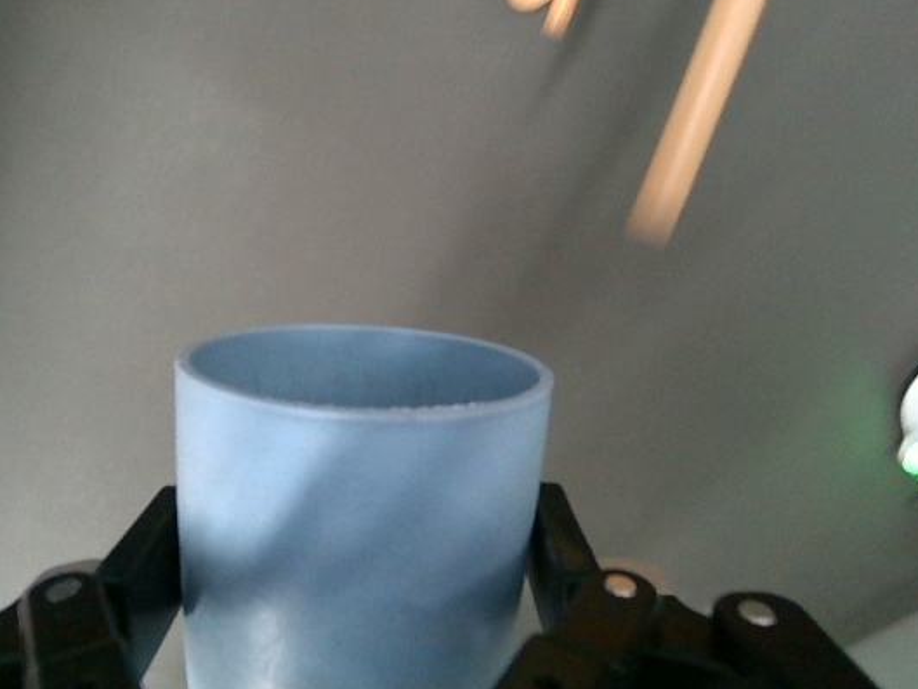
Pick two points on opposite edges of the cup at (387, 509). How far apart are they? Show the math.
Actual size ~ 6.7 cm
Edges: (179, 509), (533, 509)
Size in pixels = 533 - 179 = 354 px
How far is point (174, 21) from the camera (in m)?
0.464
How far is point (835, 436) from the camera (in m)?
0.595
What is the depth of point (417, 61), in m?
0.462
